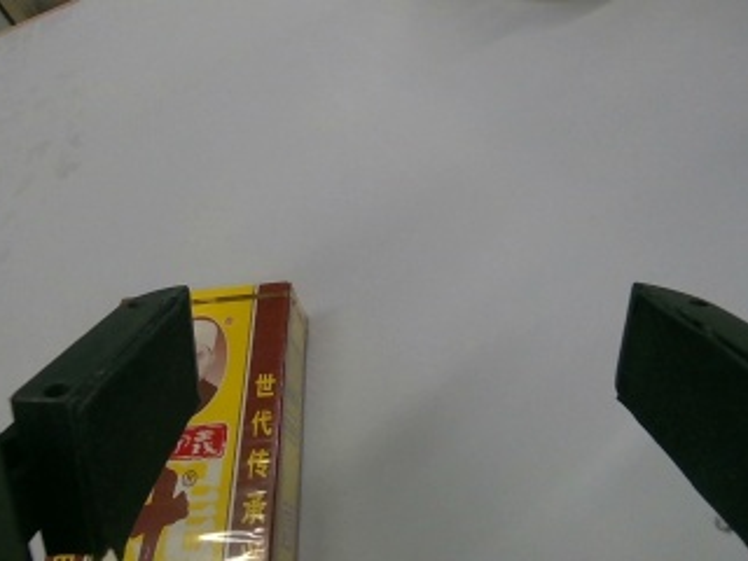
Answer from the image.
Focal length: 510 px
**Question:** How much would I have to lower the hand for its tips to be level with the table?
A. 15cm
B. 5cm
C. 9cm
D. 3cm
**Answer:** B

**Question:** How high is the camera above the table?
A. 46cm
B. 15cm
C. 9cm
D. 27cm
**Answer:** B

